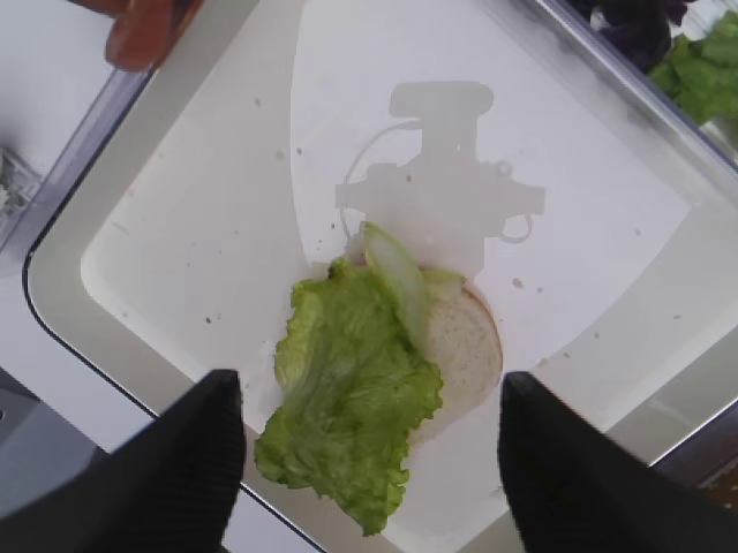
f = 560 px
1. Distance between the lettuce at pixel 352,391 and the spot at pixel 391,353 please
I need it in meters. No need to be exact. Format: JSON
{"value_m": 0.02}
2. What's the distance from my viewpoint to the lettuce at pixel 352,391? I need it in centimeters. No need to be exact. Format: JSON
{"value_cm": 23}
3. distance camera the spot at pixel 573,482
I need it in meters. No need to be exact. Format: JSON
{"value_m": 0.08}
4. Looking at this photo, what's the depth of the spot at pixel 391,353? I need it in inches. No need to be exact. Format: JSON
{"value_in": 9}
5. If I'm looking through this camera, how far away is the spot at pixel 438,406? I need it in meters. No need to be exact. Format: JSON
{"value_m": 0.23}
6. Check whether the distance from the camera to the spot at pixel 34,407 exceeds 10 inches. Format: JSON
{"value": true}
